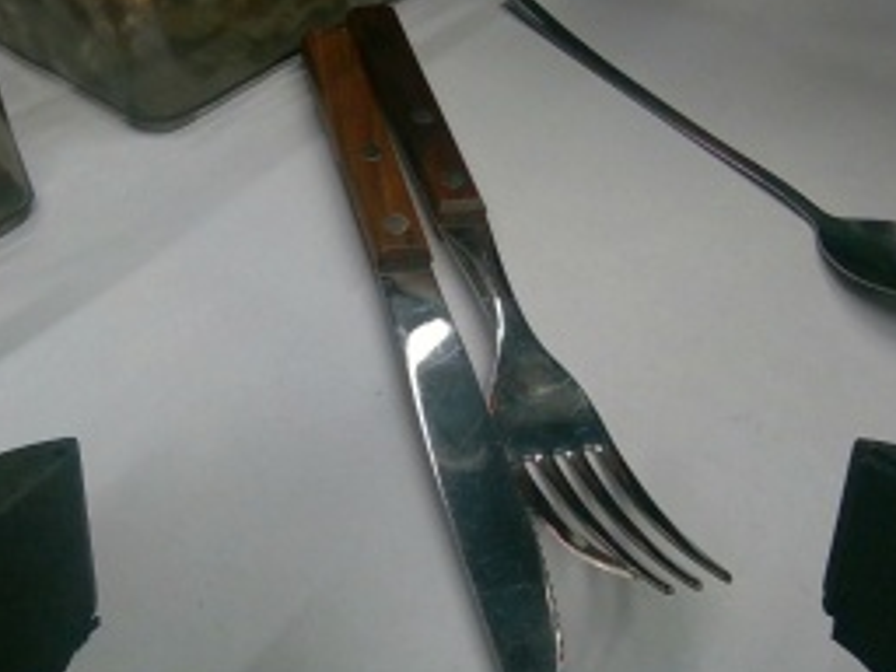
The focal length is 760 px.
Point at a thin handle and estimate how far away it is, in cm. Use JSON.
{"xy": [386, 211], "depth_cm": 18.0}
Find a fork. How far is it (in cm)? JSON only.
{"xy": [593, 502], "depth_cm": 14.4}
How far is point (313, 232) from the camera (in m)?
0.19
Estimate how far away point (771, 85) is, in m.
0.25
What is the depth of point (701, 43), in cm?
26.1
